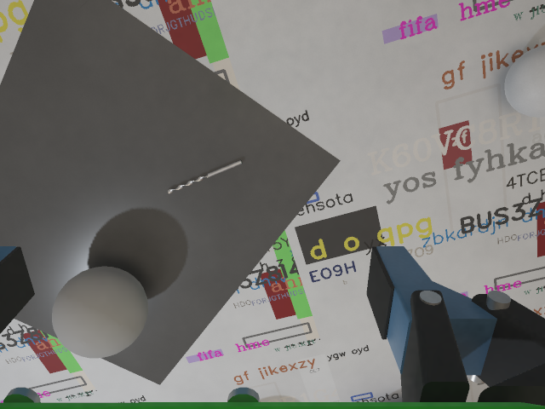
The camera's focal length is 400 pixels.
> Using depth, how far is the spot at pixel (420, 245) from the ball at (100, 312)? (in mm)
244
> Tell me the distance between the camera and the ball at (100, 312). (in mm)
272
> Looking at this photo, what's the depth of the spot at pixel (311, 99)? (in mm)
271
> Please determine whether the spot at pixel (346, 393) is closer to the camera than the spot at pixel (71, 111). Yes or no?
No
> What depth would a depth sensor at the camera report for the spot at pixel (420, 245)? (in mm)
320
> How distant is the spot at pixel (311, 99) from the spot at pixel (163, 333)? (in mm)
239
> Camera distance of the spot at pixel (306, 10)? (in mm)
248
